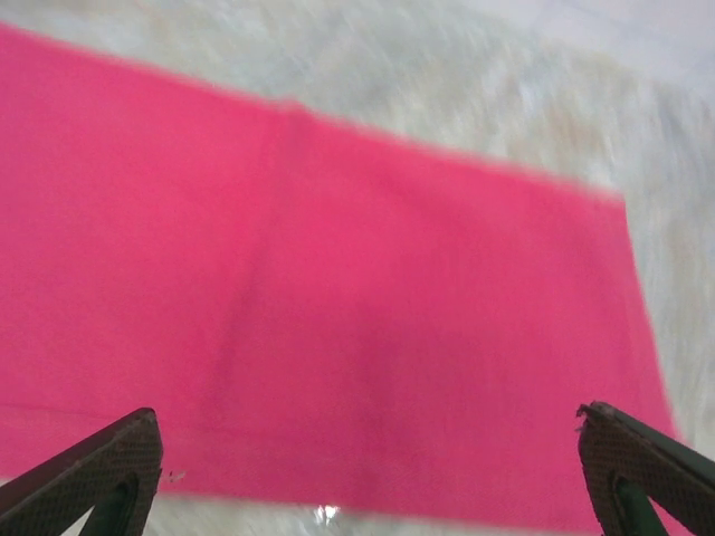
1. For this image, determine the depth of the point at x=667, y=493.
roughly 6.8 cm
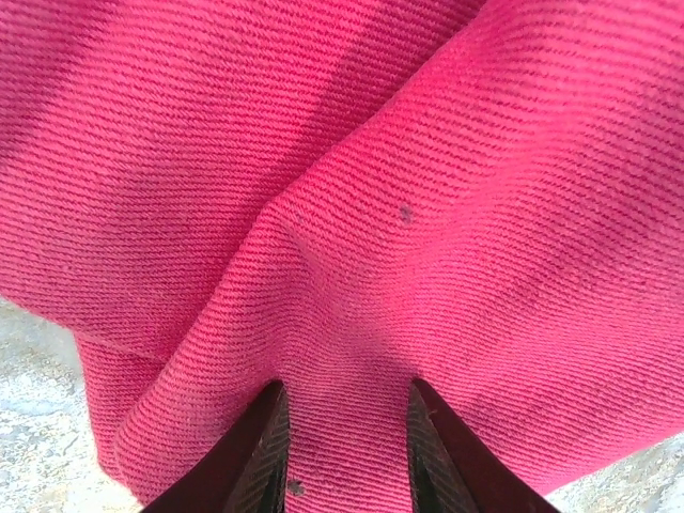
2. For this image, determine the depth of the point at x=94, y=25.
roughly 7.1 cm
